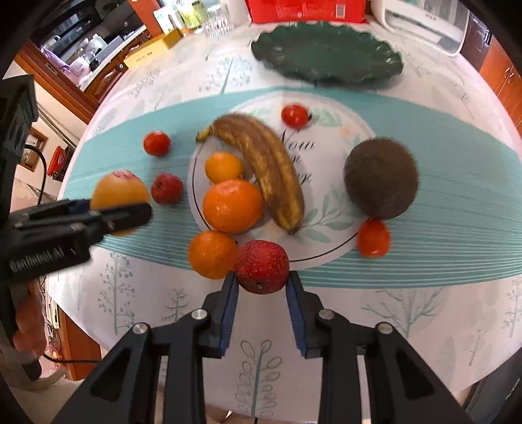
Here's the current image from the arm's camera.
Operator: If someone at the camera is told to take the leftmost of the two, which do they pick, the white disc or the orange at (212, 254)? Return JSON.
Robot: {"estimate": "the orange"}
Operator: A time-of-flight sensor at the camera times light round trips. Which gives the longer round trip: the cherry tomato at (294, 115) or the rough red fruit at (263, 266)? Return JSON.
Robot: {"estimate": "the cherry tomato"}
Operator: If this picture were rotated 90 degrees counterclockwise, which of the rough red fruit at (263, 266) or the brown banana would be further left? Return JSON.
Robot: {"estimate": "the brown banana"}
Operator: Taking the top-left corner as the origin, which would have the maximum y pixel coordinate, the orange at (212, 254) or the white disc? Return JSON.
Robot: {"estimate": "the orange"}
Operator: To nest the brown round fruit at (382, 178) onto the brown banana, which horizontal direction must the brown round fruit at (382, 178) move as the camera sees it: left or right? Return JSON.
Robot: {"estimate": "left"}
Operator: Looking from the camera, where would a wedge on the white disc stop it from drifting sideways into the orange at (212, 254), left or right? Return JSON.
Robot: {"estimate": "left"}
